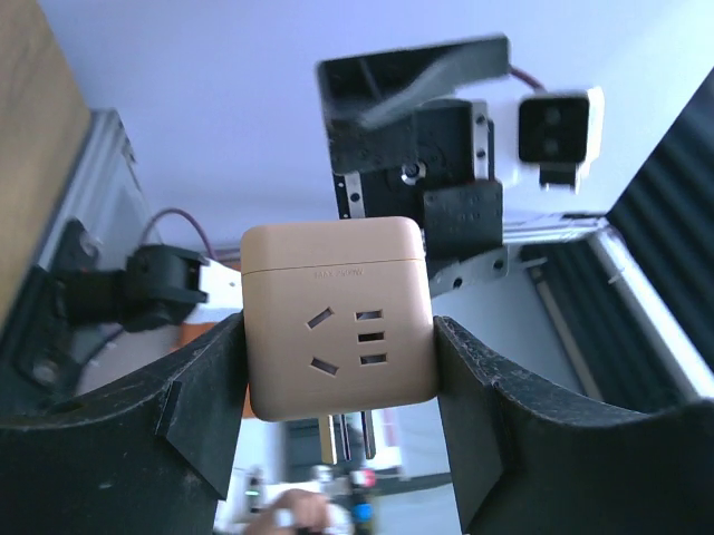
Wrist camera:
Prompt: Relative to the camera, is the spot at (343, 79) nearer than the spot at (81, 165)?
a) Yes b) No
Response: a) Yes

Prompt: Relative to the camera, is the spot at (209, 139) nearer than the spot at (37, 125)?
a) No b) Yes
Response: a) No

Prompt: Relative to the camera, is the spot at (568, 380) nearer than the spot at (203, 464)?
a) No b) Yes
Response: a) No

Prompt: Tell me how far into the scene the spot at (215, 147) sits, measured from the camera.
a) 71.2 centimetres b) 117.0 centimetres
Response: a) 71.2 centimetres

